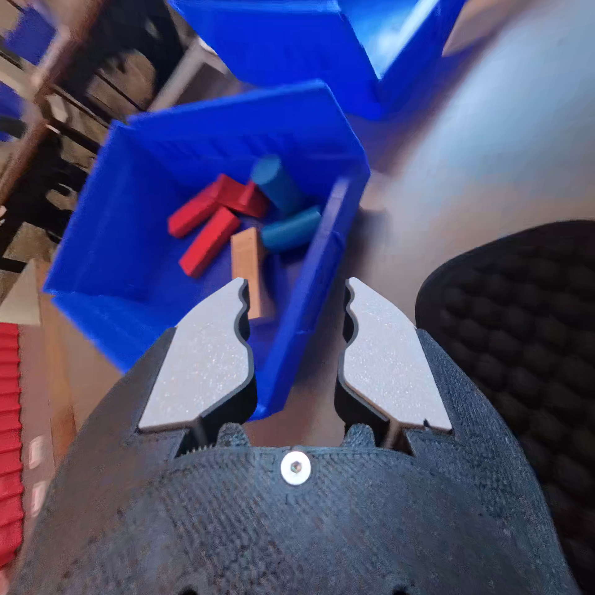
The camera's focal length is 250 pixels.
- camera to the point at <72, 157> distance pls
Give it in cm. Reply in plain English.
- The point at <72, 157> is at a depth of 269.0 cm.
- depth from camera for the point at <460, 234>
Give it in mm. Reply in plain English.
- Along the camera's viewing axis, the point at <460, 234> is 186 mm out.
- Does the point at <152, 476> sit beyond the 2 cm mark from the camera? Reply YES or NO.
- YES
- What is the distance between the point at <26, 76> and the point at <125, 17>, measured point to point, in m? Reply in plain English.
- The distance from the point at <26, 76> to the point at <125, 17> is 0.582 m.
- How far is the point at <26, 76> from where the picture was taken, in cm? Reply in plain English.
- From the viewpoint of this photo, the point at <26, 76> is 125.2 cm away.
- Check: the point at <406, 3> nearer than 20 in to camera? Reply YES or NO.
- YES
